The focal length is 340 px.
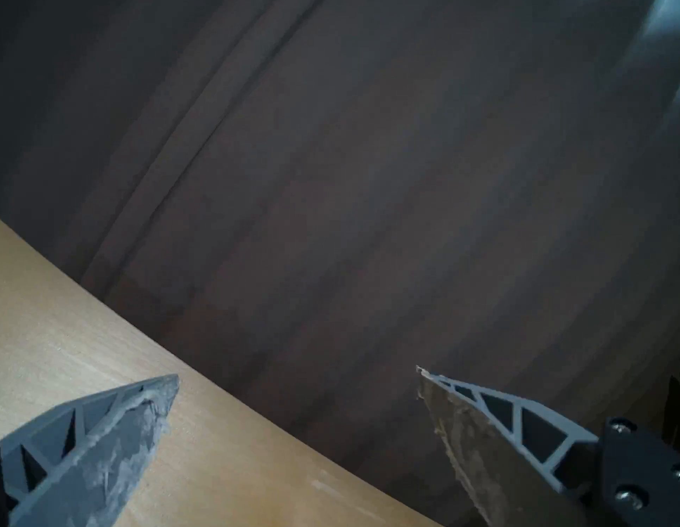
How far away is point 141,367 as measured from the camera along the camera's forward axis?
0.925 feet

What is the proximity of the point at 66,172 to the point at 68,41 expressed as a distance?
0.295 meters

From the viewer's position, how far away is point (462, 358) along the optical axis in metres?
0.925

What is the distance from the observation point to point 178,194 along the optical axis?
0.739 meters

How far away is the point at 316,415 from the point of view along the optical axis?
37.01 inches

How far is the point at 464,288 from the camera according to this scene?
2.845 ft

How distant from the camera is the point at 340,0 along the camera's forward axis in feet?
2.200

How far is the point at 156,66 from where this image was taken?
656mm

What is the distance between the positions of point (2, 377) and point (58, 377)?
4.0cm

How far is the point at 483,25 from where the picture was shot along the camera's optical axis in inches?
28.07

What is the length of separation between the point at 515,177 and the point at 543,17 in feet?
1.267

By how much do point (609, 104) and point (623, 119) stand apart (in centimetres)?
6.2

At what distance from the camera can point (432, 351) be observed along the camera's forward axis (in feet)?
2.987

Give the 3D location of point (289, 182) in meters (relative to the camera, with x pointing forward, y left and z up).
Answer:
(0.758, 0.110, 0.182)

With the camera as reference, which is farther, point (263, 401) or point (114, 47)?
point (263, 401)

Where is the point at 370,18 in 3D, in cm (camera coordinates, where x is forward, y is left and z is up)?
(68.7, -7.0, 51.2)

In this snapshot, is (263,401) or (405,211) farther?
(263,401)

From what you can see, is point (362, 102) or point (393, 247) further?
point (393, 247)

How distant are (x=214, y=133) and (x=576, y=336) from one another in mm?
1099

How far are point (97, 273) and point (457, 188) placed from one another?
890mm

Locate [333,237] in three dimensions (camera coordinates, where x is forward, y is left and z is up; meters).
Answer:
(0.802, 0.012, 0.062)
